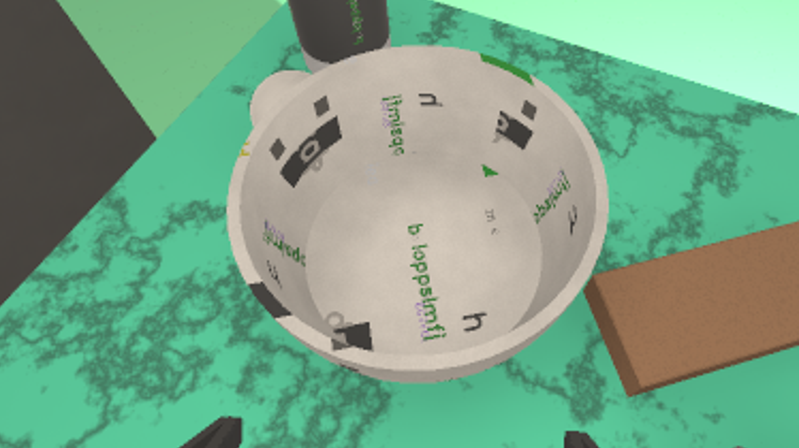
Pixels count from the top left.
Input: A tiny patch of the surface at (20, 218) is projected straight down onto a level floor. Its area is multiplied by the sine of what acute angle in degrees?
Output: 0°
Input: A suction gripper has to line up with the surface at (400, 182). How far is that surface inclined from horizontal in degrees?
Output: 0°
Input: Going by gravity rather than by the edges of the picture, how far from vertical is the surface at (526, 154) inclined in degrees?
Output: 13°
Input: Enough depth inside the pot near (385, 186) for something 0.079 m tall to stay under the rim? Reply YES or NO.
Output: NO
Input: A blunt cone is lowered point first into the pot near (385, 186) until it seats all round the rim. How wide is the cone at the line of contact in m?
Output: 0.123 m
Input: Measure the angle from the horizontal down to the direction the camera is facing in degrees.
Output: 62°
